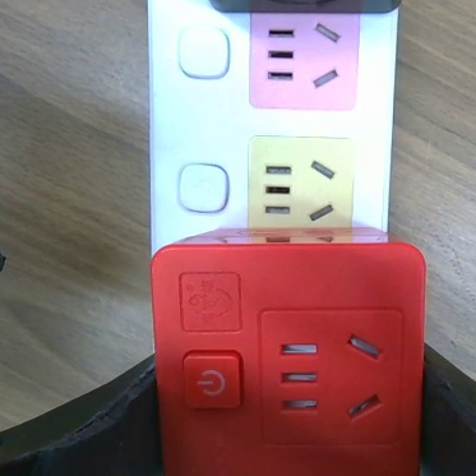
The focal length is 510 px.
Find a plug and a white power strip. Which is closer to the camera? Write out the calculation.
Plug: pixel (290, 329), depth ≈ 10.6 cm
White power strip: pixel (204, 121), depth ≈ 15.7 cm
Compare the depths: 10.6 < 15.7
Closer to the camera: plug
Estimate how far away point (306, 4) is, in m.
0.144
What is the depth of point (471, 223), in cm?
19.2
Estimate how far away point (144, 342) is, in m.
0.202
